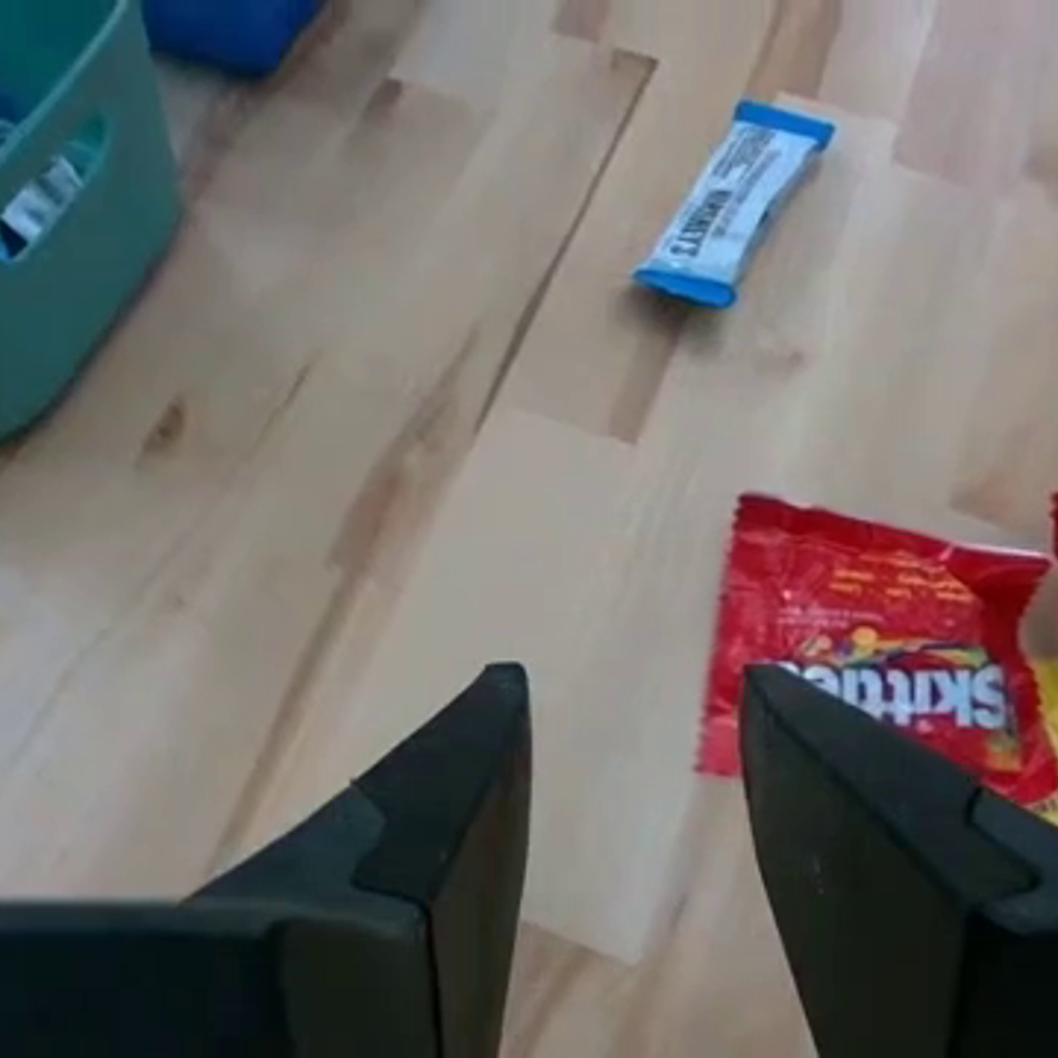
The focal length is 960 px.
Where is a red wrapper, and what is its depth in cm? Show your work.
Position in the image: (880, 606)
Opposite edges: (717, 633), (1027, 663)
Span in pixels = √((1027 - 717)² + (663 - 633)²) = 311 px
Physical span ≈ 7.5 cm
Depth = focal length · physical span / span in pixels = 960 · 7.5 / 311 = 23.2 cm
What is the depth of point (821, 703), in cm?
9.4
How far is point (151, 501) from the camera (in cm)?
26.1
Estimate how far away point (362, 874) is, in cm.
6.1
